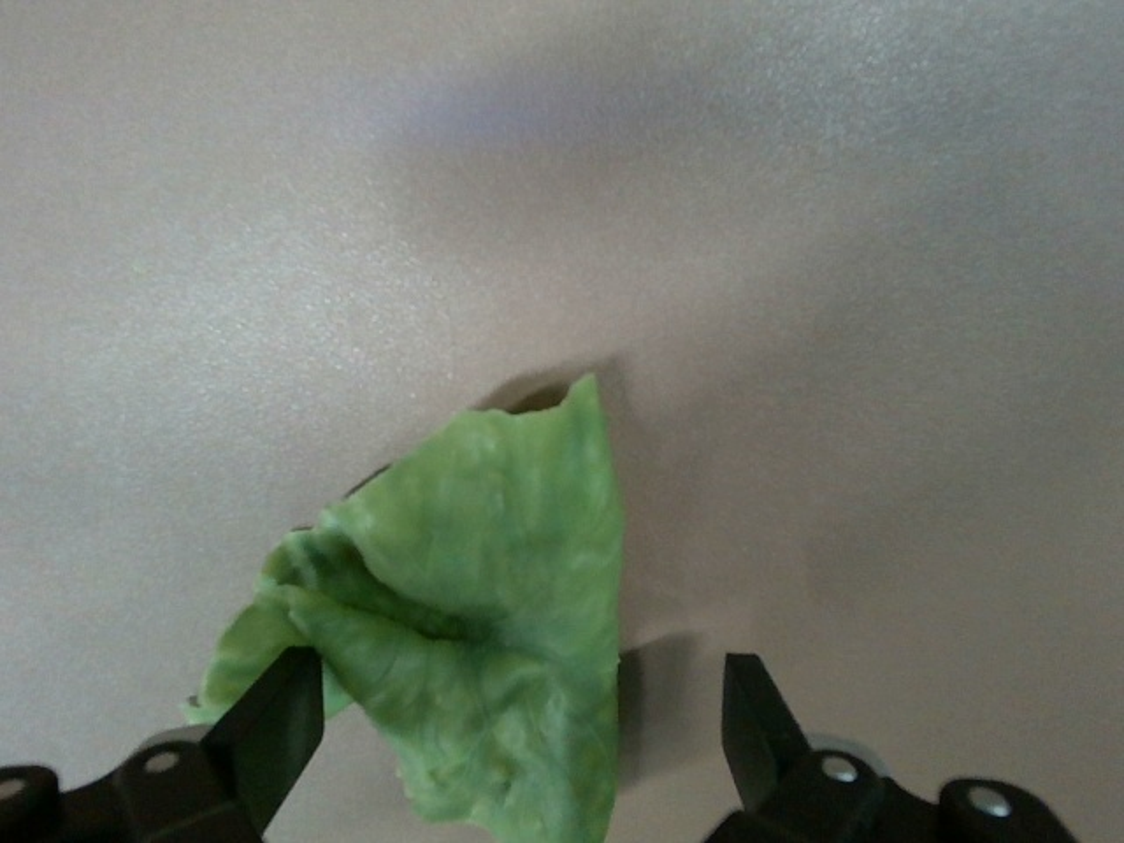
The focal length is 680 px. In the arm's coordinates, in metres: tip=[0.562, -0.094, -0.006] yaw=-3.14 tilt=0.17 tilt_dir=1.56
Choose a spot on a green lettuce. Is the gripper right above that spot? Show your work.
Green lettuce: pixel (468, 615)
Spot straight below the gripper: (524, 686)
Error right in the image ≈ -0.010 m
Error up in the image ≈ 0.027 m
Image right, in the arm's axes = (cos(yaw), sin(yaw)) = (cos(-3.14), sin(-3.14)) = (-1.000, -0.002)
Image up, in the arm's axes = (-sin(yaw), cos(yaw)) = (0.002, -1.000)
Move = error right * image right + error up * image up = -0.010 * (-1.000, -0.002) + 0.027 * (0.002, -1.000) = (0.010, -0.027) m
Goal = tip + move = (0.562, -0.094) + (0.010, -0.027) = (0.572, -0.121) m
Length of the move = sqrt(0.010^2 + (-0.027)^2) = 0.029 m
Lined up (within 0.02 m)? 0.029 >= 0.02, so no
